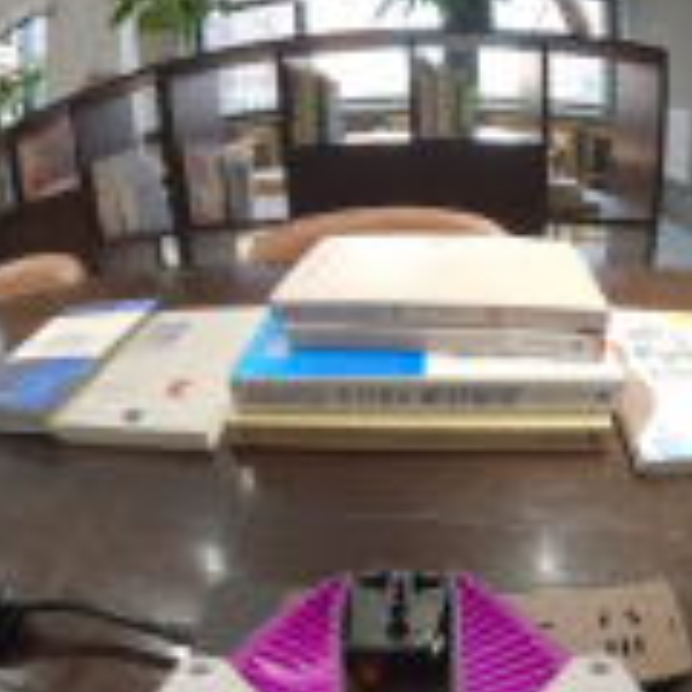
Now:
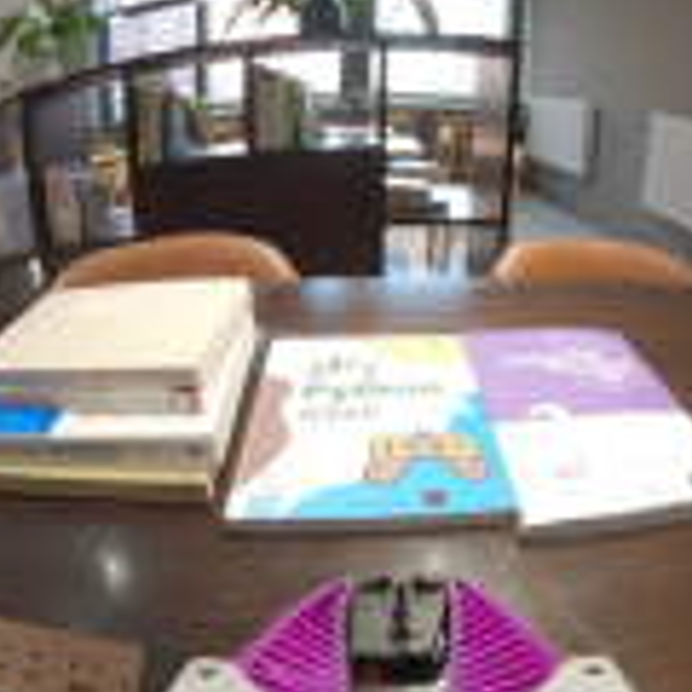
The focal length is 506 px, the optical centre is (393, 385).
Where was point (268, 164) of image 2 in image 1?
[432, 152]
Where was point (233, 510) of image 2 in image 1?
[648, 453]
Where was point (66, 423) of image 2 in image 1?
[438, 365]
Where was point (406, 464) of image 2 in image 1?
out of view
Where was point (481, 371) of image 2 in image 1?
out of view
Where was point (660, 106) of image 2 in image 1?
out of view
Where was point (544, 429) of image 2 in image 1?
out of view
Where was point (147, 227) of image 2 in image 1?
[301, 210]
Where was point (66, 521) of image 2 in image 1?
[440, 478]
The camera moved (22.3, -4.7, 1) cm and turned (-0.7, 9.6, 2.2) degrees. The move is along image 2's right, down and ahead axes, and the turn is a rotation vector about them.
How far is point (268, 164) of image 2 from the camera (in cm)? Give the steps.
In image 1: (432, 152)
Lens distortion: too large to triangulate
Estimated depth ~ 132.6 cm
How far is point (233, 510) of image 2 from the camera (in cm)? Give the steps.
In image 1: (648, 453)
Lens distortion: too large to triangulate
Estimated depth ~ 31.8 cm
